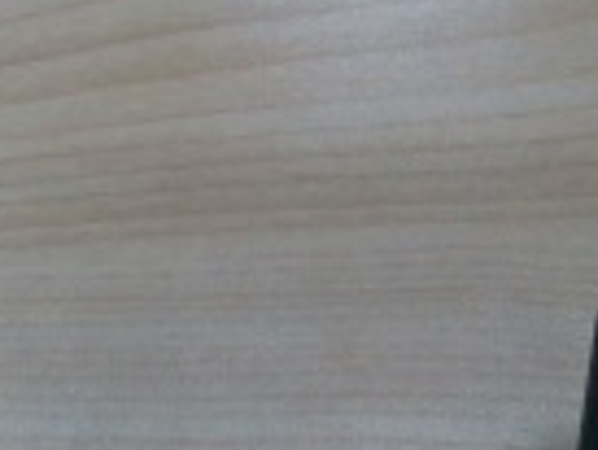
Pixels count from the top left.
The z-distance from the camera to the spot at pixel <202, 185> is 0.138 m.
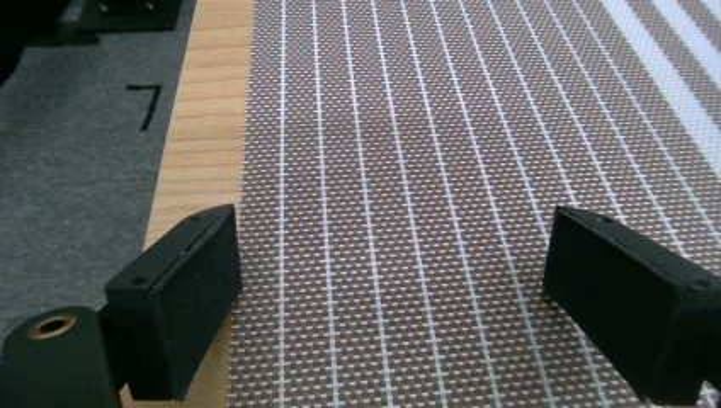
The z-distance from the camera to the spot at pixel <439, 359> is 0.091 m.
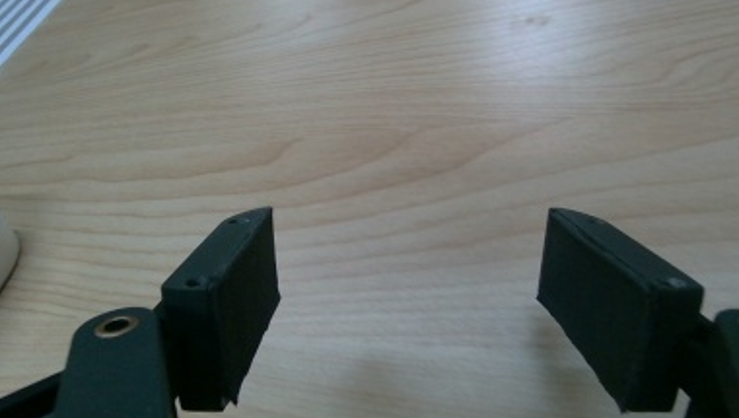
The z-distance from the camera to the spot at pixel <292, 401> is 0.126 m.
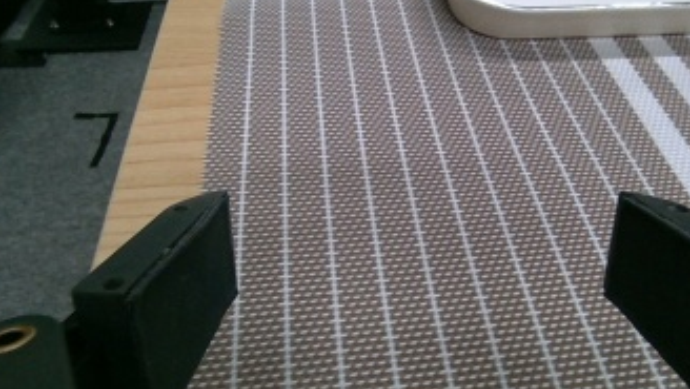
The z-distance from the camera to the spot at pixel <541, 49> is 0.178 m.
